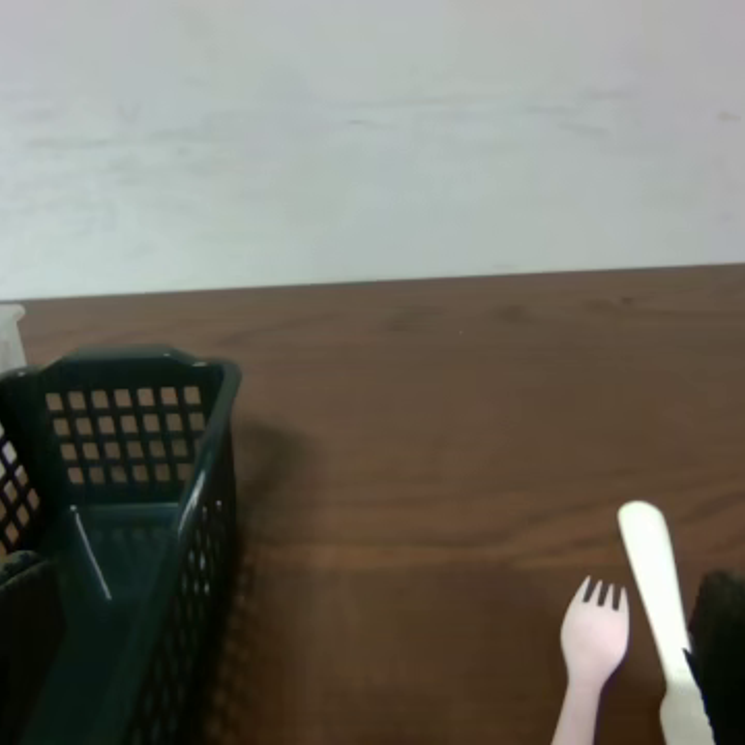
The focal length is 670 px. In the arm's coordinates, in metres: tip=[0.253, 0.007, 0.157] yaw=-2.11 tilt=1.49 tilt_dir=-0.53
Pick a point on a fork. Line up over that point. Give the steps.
Fork: at (594, 628)
Where the gripper would land: below the picture
Gap right in the picture ≈ 0.074 m
Gap up in the picture ≈ 0.124 m
Picture right, in the arm's axes = (cos(yaw), sin(yaw)) = (cos(-2.11), sin(-2.11)) = (-0.513, -0.858)
Picture up, in the arm's axes = (-sin(yaw), cos(yaw)) = (0.858, -0.513)
Move = gap right × picture right + gap up × picture up = 0.074 × (-0.513, -0.858) + 0.124 × (0.858, -0.513) = (0.068, -0.127) m
New position = tip + move = (0.253, 0.007) + (0.068, -0.127) = (0.321, -0.120) m
Distance to move = √(0.068² + (-0.127)²) = 0.144 m
Lined up to begin with (within 0.02 m)? 0.144 ≥ 0.02, so no
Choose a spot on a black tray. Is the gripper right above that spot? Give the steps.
Black tray: at (75, 468)
Where the gripper would land: below the picture
Gap right in the picture ≈ -0.178 m
Gap up in the picture ≈ 0.226 m
Picture right, in the arm's axes = (cos(yaw), sin(yaw)) = (cos(-2.11), sin(-2.11)) = (-0.513, -0.858)
Picture up, in the arm's axes = (-sin(yaw), cos(yaw)) = (0.858, -0.513)
Move = gap right × picture right + gap up × picture up = -0.178 × (-0.513, -0.858) + 0.226 × (0.858, -0.513) = (0.285, 0.037) m
New position = tip + move = (0.253, 0.007) + (0.285, 0.037) = (0.538, 0.044) m
Distance to move = √(0.285² + 0.037²) = 0.287 m
Lined up (within 0.02 m)? 0.287 ≥ 0.02, so no
